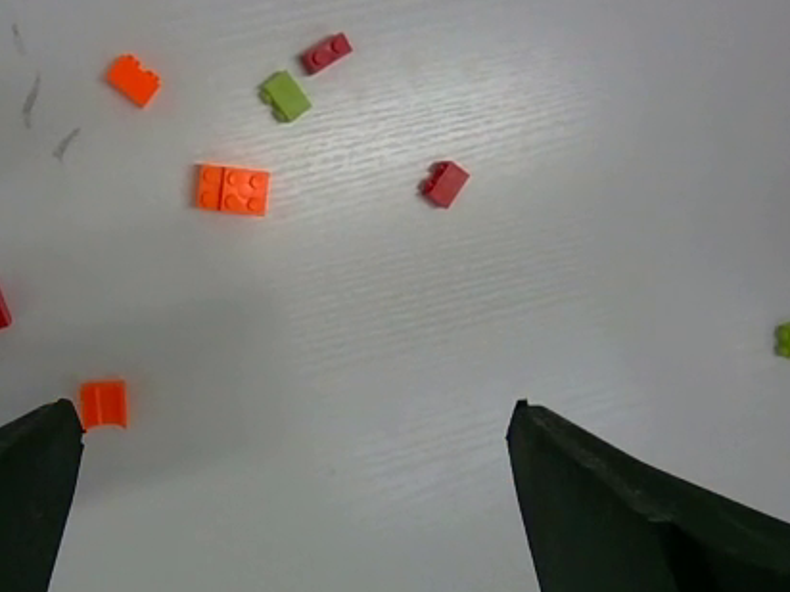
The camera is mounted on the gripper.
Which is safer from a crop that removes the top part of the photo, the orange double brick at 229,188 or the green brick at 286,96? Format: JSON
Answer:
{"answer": "the orange double brick"}
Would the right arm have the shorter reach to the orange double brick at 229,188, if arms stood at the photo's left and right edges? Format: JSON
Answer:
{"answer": "no"}
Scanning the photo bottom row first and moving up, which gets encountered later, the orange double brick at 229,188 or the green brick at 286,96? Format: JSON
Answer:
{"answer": "the green brick"}
